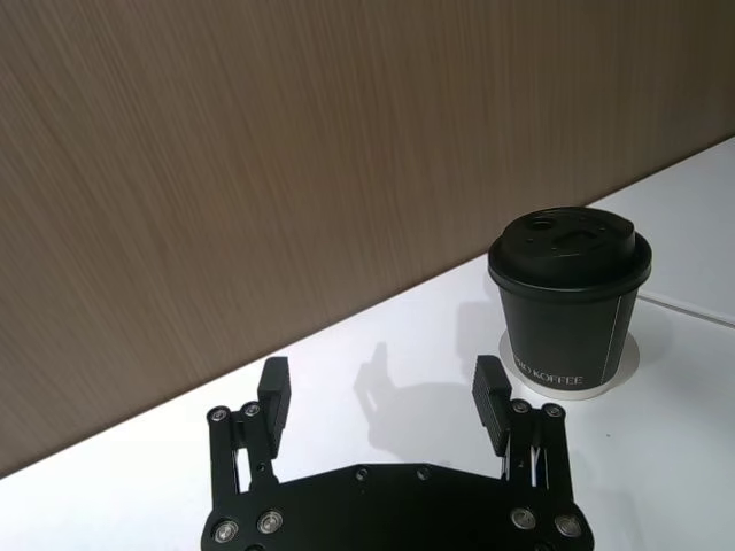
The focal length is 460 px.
1. Distance of the cup from the lens? Use a full sentence.
In camera coordinates, the cup has a depth of 22.1 centimetres.
2. need width of the cup
Use a full sentence.
Edge to edge, the cup spans 8.2 centimetres.
